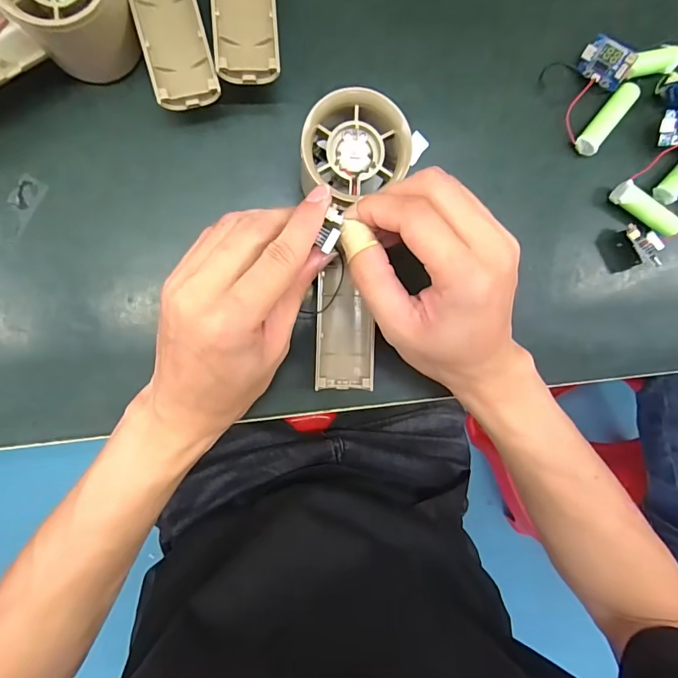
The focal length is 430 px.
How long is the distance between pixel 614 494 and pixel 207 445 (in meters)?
0.257

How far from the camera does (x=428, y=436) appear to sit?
0.494 metres

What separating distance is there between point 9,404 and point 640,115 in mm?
441

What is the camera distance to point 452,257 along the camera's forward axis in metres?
0.186

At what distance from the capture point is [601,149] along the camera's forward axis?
11.28 inches

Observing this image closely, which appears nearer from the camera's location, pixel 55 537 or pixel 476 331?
pixel 476 331

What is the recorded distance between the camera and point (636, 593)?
27.9 cm

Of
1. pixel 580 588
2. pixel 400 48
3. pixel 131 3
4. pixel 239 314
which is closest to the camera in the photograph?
pixel 239 314

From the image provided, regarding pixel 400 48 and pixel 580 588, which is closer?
pixel 400 48

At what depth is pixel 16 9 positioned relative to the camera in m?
0.199

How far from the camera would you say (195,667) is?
0.847 ft

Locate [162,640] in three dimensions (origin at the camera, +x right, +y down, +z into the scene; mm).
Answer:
(-111, 189, 269)

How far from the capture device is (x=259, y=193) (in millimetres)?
274

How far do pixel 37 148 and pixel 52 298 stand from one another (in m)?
0.088

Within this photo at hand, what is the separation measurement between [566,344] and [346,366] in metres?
0.158

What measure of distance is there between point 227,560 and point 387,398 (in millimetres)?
174

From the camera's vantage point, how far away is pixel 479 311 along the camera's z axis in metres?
0.194

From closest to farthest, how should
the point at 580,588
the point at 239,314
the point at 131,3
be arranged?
the point at 239,314
the point at 131,3
the point at 580,588

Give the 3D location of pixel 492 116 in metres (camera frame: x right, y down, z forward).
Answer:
(0.102, -0.148, 0.285)

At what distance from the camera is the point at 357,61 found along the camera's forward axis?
27.2 cm

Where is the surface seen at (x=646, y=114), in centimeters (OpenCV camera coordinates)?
(20.5, -15.0, 28.7)

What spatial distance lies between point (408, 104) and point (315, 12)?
0.257 ft

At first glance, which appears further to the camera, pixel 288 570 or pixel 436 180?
pixel 288 570
